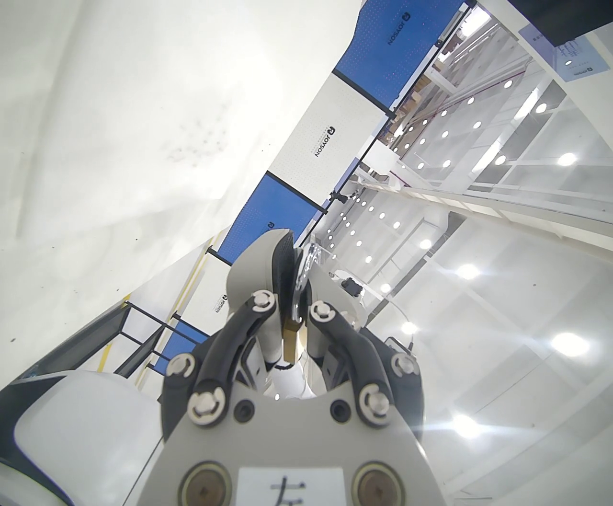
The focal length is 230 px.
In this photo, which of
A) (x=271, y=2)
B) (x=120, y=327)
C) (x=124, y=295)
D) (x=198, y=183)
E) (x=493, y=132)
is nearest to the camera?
(x=271, y=2)

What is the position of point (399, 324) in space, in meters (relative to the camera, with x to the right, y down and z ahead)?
(3.944, 2.742, 8.831)

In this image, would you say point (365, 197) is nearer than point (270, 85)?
No

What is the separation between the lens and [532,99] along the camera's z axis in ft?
22.771

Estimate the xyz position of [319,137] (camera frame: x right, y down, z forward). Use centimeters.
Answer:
(27.7, -150.2, 293.7)

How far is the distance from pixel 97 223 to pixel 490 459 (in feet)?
29.763

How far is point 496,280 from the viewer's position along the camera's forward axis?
6980mm

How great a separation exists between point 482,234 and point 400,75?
7.657 meters

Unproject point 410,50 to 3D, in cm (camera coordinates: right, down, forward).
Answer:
(129.4, -233.3, 247.2)

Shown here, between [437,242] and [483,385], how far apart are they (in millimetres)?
5288

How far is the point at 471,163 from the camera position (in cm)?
821.8

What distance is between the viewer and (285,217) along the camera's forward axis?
335.9 centimetres

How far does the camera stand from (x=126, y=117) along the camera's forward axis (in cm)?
13.6

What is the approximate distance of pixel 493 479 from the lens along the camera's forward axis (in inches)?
202.06

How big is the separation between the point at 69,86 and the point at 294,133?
10.650ft

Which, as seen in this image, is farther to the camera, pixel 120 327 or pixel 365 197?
pixel 365 197

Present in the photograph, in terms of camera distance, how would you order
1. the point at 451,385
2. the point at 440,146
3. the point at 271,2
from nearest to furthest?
the point at 271,2, the point at 451,385, the point at 440,146

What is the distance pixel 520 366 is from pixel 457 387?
1829mm

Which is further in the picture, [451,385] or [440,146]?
[440,146]

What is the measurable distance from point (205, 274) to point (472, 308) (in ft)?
26.690

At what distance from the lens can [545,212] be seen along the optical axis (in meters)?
5.472

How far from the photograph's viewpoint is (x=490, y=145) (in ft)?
25.448

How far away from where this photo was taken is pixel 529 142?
274.96 inches
